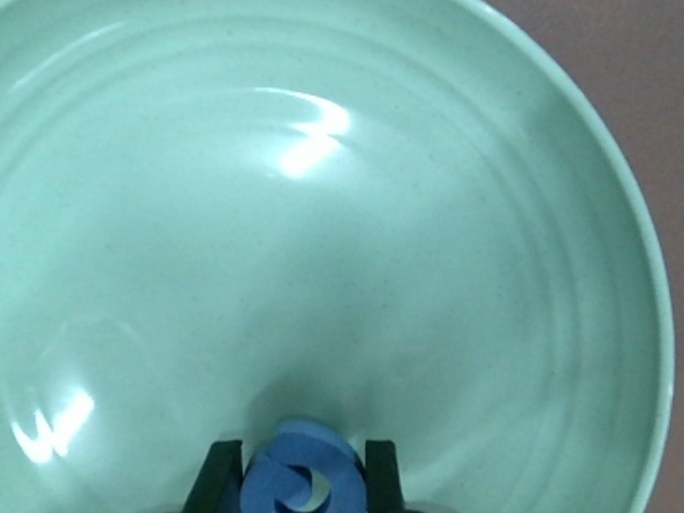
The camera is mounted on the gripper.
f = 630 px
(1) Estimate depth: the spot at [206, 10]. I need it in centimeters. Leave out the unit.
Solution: 14.9
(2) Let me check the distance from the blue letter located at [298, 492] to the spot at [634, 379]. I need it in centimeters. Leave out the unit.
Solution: 8.3
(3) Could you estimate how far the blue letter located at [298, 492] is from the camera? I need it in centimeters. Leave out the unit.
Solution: 14.5
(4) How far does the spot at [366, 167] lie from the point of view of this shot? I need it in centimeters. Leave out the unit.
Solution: 15.8
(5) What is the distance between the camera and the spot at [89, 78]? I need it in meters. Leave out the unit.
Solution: 0.153
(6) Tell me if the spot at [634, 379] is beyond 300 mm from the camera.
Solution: No
